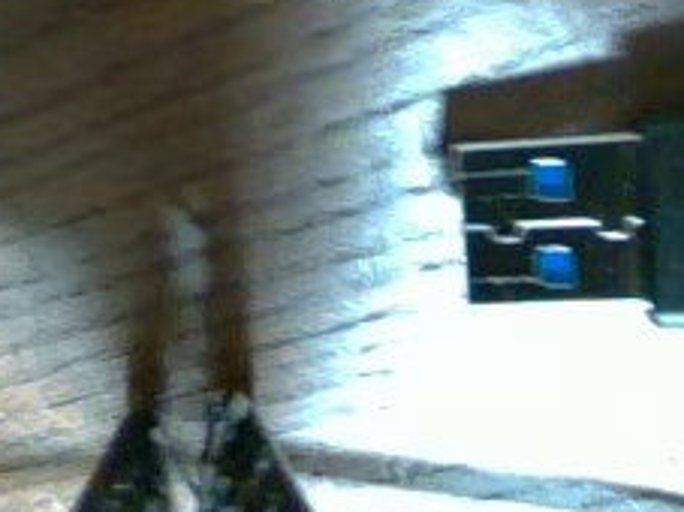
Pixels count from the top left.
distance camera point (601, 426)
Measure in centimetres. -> ~10.0 cm
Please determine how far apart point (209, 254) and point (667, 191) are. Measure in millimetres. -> ~37 mm
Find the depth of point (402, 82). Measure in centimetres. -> ~7.5 cm
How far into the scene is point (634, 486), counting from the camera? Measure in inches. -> ~4.2 in
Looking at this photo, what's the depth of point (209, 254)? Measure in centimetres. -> ~8.5 cm
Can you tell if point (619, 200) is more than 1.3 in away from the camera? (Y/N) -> Y
